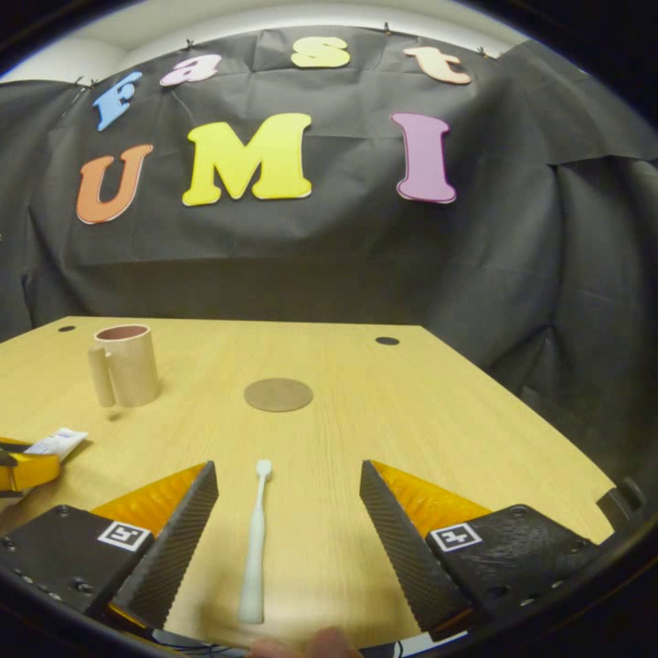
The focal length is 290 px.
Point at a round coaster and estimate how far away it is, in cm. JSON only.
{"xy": [278, 394], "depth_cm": 38.2}
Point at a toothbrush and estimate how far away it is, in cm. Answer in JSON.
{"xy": [258, 551], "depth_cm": 14.5}
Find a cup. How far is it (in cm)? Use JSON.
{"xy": [123, 368], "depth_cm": 30.9}
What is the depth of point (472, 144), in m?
0.492
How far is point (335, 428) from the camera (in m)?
0.308
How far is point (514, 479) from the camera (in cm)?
19.1
